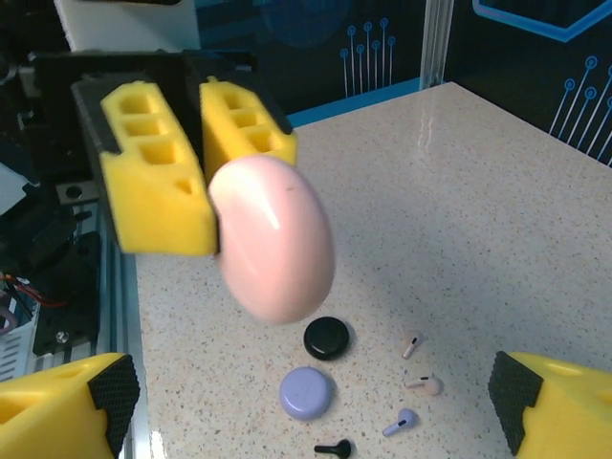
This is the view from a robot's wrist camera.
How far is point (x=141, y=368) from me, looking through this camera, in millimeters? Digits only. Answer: 413
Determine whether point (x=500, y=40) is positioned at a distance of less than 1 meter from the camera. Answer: yes
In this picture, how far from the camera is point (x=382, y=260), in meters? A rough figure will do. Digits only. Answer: 0.48
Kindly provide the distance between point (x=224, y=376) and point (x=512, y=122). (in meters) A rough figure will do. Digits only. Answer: 0.65
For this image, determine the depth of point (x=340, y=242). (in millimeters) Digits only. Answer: 512
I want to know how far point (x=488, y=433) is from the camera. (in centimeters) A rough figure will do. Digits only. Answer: 33
